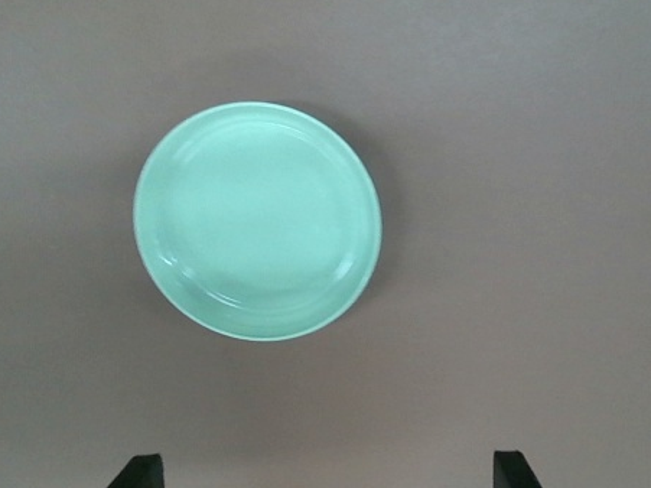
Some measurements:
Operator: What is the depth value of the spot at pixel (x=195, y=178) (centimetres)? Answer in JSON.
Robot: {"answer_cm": 47.0}
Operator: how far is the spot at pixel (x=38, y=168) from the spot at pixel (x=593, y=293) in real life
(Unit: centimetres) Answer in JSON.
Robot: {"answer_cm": 48.7}
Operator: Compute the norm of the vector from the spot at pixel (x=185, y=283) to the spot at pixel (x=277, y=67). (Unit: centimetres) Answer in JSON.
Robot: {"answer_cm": 19.5}
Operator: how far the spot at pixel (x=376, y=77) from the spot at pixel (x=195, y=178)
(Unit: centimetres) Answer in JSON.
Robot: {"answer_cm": 16.8}
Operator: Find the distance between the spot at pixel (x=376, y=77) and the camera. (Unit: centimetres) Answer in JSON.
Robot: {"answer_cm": 44.1}
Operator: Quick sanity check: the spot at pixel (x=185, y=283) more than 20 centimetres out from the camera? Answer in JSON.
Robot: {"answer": true}
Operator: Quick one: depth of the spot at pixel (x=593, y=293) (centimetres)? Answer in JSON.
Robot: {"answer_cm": 47.2}
